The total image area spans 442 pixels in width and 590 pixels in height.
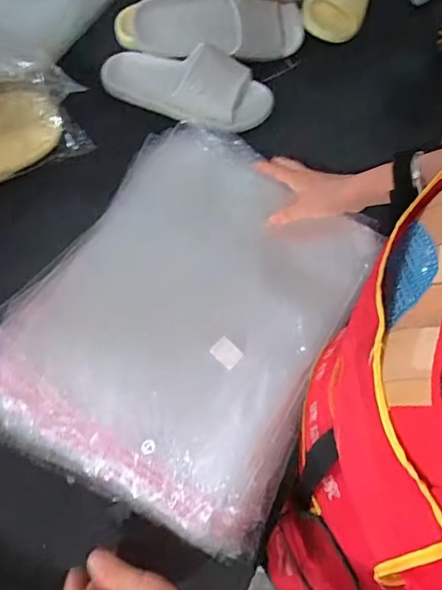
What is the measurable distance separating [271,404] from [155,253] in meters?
0.220

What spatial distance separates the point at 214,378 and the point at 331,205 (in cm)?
23.8

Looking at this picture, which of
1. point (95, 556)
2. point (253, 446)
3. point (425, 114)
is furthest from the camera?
point (425, 114)

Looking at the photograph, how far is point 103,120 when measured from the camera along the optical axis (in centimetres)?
74.9

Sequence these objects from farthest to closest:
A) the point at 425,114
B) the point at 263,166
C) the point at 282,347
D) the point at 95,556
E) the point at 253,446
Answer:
the point at 425,114 > the point at 263,166 > the point at 282,347 > the point at 253,446 > the point at 95,556

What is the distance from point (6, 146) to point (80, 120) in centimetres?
11.5

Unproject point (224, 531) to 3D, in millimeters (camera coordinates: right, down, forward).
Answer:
(4, 219, 477)

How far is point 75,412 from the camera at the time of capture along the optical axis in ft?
1.778

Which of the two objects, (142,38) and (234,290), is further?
(142,38)

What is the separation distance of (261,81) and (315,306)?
387 millimetres

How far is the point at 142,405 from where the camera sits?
21.56 inches

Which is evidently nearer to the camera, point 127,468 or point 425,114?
point 127,468

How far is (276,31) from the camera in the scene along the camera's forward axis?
0.735 meters

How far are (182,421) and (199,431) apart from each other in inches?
0.88

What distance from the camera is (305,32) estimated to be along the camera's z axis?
76.1 cm

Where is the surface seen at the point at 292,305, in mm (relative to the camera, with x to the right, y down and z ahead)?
(84, 12, 579)

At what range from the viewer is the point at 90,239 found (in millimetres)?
592

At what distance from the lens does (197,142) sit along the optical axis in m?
0.633

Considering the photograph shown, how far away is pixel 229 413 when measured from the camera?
53.4 centimetres

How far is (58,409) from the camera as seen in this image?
1.774 feet

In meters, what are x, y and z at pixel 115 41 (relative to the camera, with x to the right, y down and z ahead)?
(-0.174, -0.419, 0.798)

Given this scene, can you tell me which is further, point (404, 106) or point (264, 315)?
point (404, 106)

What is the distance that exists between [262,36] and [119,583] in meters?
0.712
